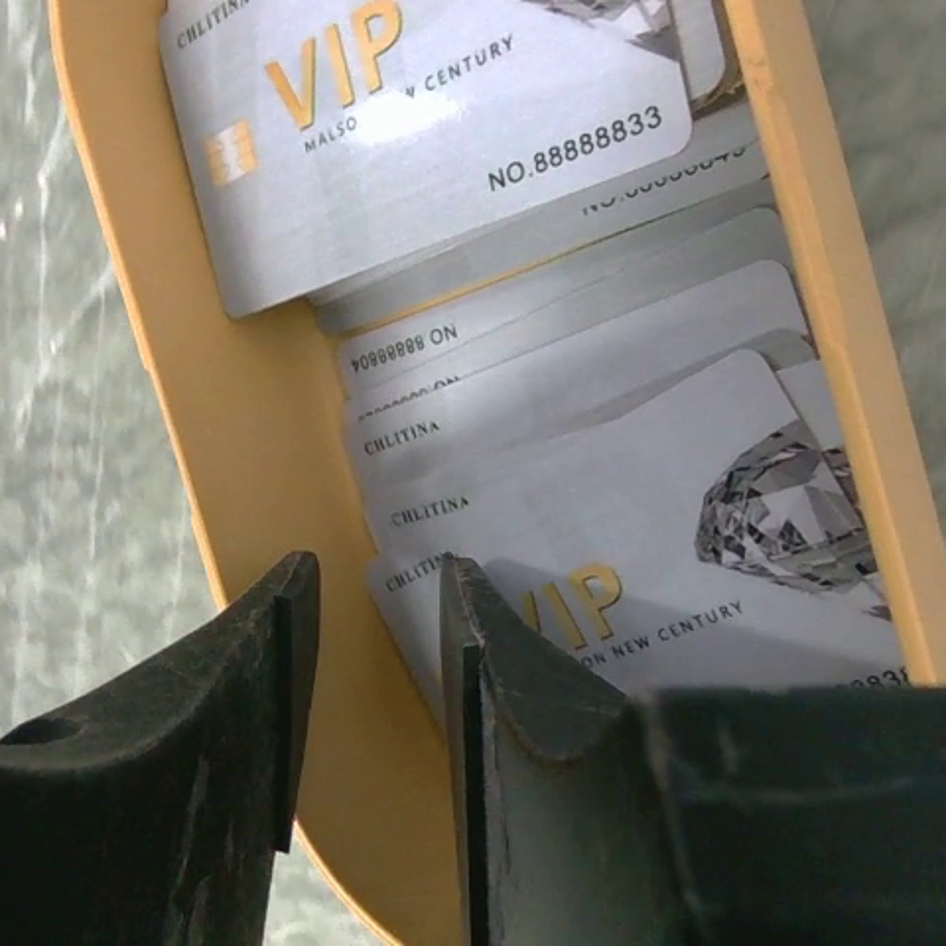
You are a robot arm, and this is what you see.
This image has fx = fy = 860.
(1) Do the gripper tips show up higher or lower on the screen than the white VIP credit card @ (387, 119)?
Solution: lower
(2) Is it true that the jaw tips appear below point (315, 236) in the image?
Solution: yes
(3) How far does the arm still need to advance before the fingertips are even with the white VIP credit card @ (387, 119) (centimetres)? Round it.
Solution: around 4 cm
